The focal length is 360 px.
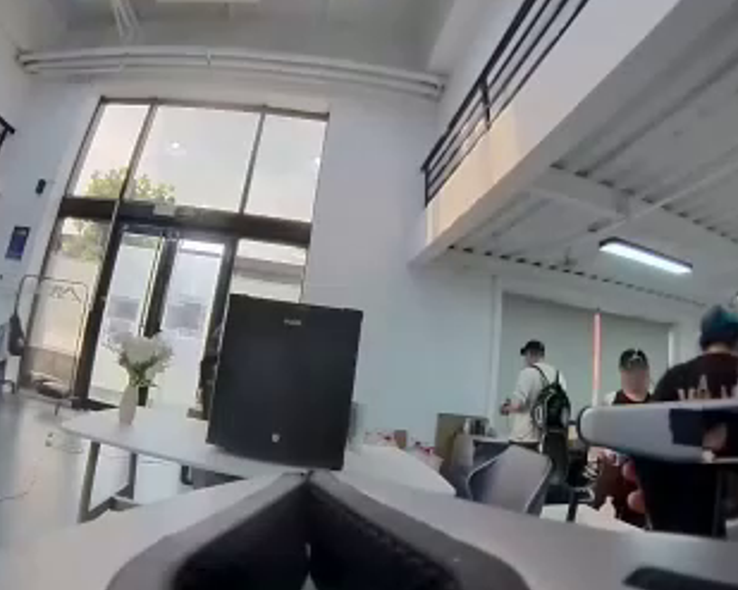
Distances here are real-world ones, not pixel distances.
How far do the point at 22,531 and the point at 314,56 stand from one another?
5373mm

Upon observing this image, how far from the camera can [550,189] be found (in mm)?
2462

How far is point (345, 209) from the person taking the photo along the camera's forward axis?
14.196 feet

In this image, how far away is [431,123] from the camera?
4793 millimetres

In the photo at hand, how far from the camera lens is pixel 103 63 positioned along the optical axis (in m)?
3.675

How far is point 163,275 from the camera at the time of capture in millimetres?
3945

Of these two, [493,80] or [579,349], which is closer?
[493,80]

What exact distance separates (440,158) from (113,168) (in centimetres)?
433.8

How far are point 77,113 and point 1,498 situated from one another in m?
5.042

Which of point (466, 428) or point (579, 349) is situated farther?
point (579, 349)

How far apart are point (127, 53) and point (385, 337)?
5110 mm

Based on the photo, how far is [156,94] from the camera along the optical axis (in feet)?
14.136

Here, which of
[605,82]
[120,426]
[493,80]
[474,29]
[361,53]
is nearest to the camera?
[120,426]

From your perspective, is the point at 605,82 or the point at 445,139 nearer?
the point at 605,82

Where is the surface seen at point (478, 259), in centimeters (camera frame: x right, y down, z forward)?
(136.9, -44.4, 447.0)

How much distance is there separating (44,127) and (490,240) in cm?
620.4

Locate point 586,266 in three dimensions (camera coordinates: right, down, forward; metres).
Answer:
(2.727, -0.356, 4.295)

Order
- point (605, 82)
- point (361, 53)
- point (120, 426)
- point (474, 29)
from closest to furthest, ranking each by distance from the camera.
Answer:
point (120, 426), point (605, 82), point (474, 29), point (361, 53)

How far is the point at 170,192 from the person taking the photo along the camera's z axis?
420.3 cm

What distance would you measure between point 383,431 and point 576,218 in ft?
9.575

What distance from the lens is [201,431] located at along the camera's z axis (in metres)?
1.189

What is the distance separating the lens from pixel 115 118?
419.8 centimetres

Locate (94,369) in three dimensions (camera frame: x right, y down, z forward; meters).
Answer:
(-3.335, 0.928, 3.577)
